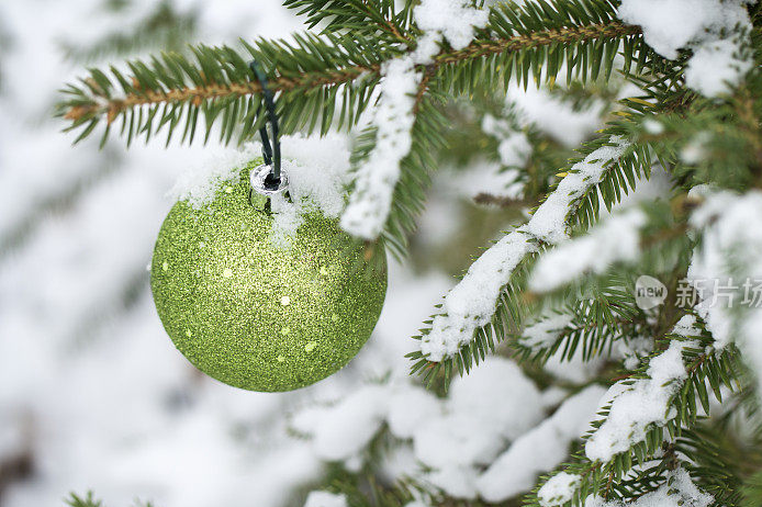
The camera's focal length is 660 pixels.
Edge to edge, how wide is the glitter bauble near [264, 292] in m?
Somewhere near 0.060m.
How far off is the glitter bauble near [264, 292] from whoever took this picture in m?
0.165m from the camera.
